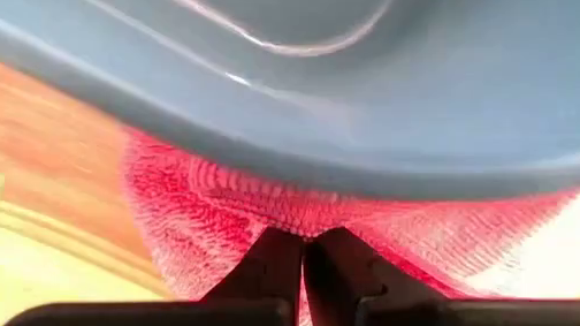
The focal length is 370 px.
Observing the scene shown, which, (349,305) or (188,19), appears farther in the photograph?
(188,19)

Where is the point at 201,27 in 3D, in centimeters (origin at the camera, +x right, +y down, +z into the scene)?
(-3.4, -5.3, 14.3)

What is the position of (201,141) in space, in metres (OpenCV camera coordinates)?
(-0.035, -0.009, 0.145)

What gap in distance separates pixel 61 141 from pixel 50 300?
68 mm

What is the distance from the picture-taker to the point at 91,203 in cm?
14.8

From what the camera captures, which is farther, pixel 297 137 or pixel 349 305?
pixel 297 137

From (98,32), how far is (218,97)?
0.052m

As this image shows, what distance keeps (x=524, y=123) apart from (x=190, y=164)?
0.129m

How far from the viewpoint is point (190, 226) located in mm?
136

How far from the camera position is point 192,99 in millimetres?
146

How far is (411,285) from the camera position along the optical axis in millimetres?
65

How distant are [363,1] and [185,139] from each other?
0.282ft

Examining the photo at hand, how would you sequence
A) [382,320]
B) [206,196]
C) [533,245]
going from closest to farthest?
[382,320] → [206,196] → [533,245]

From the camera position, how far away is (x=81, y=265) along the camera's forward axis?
15.1 cm

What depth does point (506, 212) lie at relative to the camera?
0.149m

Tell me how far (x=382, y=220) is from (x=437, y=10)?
82 mm

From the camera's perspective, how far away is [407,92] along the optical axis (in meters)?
0.149

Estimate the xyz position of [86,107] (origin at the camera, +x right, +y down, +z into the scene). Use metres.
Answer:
(-0.080, -0.022, 0.142)

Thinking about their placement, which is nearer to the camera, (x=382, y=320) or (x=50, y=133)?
(x=382, y=320)

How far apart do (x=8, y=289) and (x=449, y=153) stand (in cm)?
19.0

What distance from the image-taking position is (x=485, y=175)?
0.485 feet

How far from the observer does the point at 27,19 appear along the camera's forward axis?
137mm

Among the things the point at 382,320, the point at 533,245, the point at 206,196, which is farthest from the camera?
the point at 533,245
